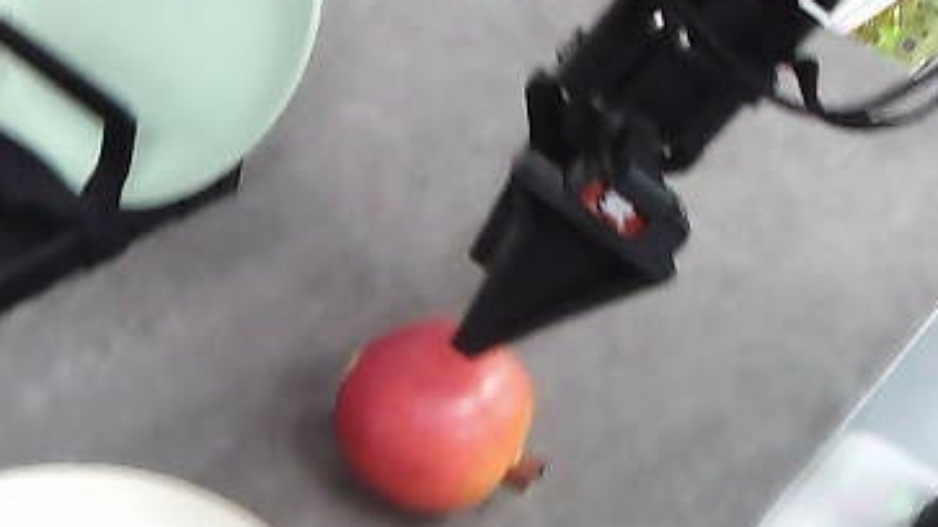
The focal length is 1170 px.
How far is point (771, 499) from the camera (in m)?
0.560
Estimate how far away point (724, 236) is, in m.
0.694
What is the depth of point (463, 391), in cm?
46.7
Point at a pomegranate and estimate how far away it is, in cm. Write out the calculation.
Location: (435, 419)
Opposite edges: (339, 440), (532, 392)
Size in the image = √((532 − 339)² + (440 − 392)²) = 199 px
Real size ≈ 8.2 cm
Distance from the camera = focal length × real size ÷ size in the image = 1170 × 8.2 ÷ 199 = 48.2 cm
